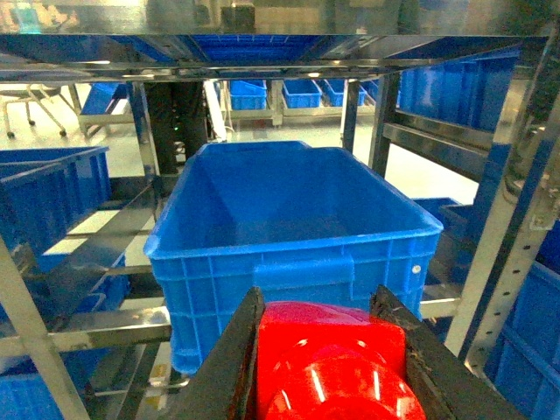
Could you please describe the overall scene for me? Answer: A metal rack with upright posts and horizontal bars fills the view, with a large blue plastic bin resting in the middle of it. More blue bins or panels can be seen around and behind it, against a pale background. A shiny red object with dark parts beside it appears at the bottom edge.
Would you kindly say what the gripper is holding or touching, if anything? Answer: The dark gripper parts at the bottom edge appear to be holding a shiny red object.
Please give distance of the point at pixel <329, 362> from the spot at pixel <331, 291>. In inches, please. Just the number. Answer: 13.1
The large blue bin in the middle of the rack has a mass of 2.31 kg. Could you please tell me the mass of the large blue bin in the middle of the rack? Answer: 2.31 kg
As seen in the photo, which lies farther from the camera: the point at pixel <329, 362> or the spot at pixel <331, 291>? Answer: spot at pixel <331, 291>
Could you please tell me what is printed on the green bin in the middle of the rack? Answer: The bin in the middle of the rack is blue, not green, and no printing is visible on it.
